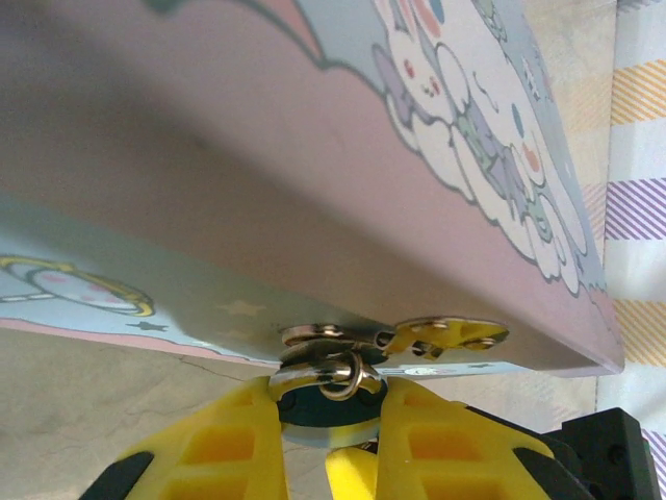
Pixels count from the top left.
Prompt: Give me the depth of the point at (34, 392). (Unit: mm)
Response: 107 mm, roughly.

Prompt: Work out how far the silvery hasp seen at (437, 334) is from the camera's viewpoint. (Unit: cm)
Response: Close to 6.8 cm.

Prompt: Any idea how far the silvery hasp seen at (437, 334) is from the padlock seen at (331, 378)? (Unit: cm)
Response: I'd say 2.2 cm.

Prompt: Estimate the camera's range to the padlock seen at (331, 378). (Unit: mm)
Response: About 77 mm.

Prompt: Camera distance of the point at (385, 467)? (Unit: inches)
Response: Roughly 2.6 in from the viewpoint.

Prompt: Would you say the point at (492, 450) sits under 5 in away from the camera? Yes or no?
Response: Yes.

